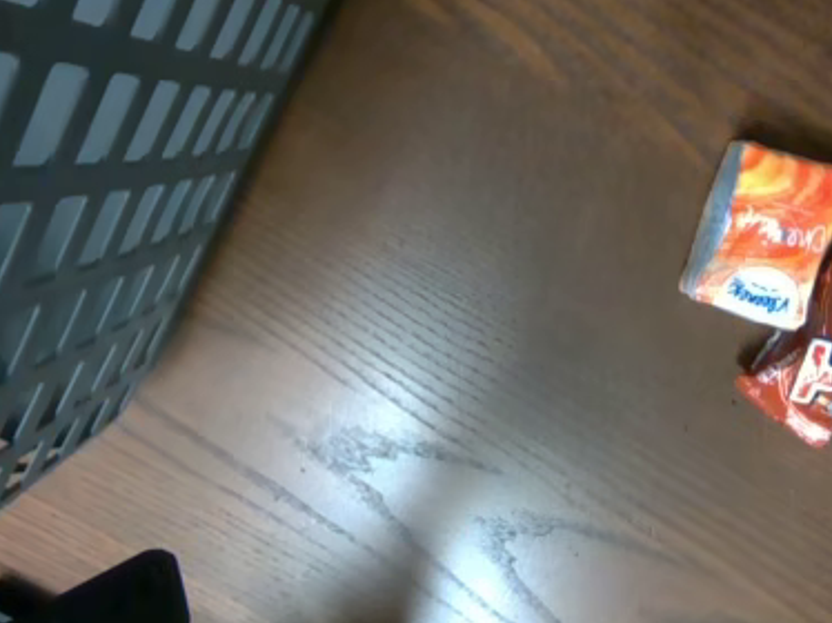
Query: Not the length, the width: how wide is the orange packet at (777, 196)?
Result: ~0.054 m
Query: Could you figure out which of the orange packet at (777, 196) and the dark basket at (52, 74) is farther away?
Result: The orange packet
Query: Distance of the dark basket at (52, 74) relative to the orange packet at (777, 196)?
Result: ~0.261 m
